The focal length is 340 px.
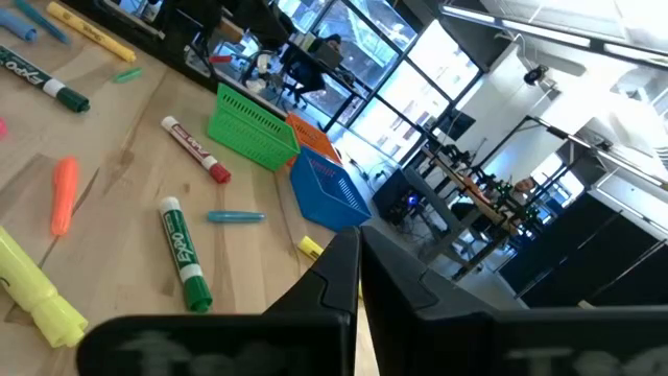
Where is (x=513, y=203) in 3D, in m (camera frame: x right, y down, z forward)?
(1.835, 0.186, 3.437)

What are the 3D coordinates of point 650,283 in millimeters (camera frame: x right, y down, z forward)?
(3324, 1031, 3517)

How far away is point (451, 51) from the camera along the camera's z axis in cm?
445.4

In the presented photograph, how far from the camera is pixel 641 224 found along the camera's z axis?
3783mm

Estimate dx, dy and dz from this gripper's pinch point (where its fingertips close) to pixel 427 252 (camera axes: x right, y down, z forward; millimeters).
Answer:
(986, 686, 3451)

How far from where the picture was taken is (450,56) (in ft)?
14.692

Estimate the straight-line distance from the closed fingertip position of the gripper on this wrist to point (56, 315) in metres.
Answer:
0.189

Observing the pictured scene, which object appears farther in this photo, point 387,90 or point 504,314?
point 387,90

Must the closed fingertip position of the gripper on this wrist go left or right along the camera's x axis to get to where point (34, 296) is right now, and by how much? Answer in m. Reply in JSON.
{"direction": "left", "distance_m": 0.177}

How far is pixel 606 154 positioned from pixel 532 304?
204.6 centimetres

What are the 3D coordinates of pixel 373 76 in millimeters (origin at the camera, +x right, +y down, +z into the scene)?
(538, -1418, 4467)

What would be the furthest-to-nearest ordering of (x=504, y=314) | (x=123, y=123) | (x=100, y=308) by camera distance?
(x=123, y=123), (x=100, y=308), (x=504, y=314)

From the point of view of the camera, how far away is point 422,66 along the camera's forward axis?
4497 mm

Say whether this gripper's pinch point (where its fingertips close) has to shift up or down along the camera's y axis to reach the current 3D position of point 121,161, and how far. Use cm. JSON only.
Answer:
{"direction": "up", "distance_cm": 4.2}

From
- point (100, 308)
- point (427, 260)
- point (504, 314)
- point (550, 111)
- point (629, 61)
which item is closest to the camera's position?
point (504, 314)

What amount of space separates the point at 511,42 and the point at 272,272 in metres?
5.029

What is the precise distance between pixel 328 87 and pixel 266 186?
4.106 metres

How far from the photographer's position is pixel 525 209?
3426 mm

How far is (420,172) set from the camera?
4.048m

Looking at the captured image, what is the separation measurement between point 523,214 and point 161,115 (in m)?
3.687

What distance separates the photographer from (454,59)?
4.492 metres

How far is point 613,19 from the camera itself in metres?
3.026

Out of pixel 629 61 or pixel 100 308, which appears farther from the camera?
pixel 629 61

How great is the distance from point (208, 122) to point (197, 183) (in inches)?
7.50

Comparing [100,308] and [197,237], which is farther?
[197,237]

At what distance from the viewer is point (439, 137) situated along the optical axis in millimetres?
4304

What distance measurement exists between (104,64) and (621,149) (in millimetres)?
5253
